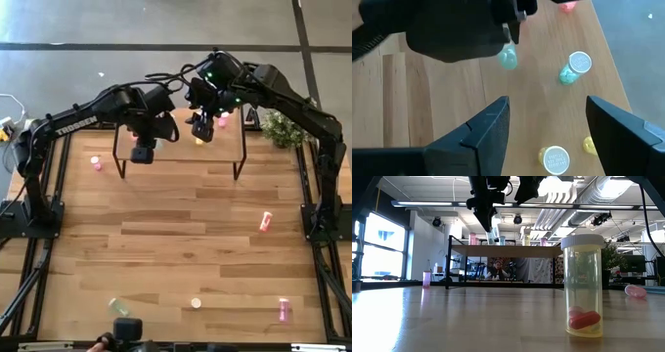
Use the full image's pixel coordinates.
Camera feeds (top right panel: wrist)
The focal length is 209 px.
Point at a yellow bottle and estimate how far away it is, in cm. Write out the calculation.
Location: (554, 158)
Edge pixels: (544, 168), (564, 149)
Size in the image = √((564 - 544)² + (168 - 149)²) = 28 px
True size ≈ 2.7 cm
Depth = focal length · true size / size in the image = 209 · 2.7 / 28 = 20.2 cm
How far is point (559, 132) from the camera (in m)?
0.275
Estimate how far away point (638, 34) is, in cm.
151.0
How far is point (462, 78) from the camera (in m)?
0.432
